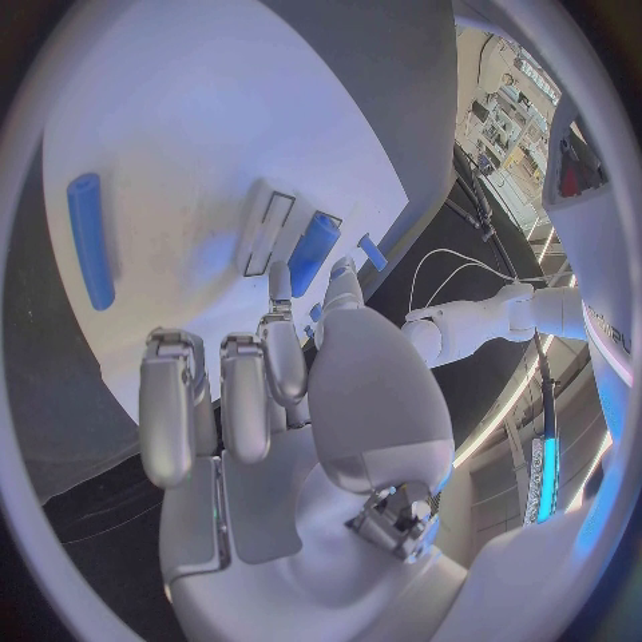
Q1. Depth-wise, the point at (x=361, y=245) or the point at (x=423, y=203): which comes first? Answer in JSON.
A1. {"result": "point at (x=361, y=245)"}

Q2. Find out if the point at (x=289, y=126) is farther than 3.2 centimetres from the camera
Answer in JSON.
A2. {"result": true}

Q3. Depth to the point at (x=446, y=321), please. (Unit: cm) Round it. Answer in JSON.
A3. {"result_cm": 32}

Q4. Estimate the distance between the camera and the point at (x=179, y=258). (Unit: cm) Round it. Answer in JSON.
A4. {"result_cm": 9}

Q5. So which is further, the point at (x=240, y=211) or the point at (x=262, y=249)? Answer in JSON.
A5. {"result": "point at (x=262, y=249)"}

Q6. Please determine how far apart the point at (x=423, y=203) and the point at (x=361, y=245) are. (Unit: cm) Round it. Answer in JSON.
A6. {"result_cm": 26}

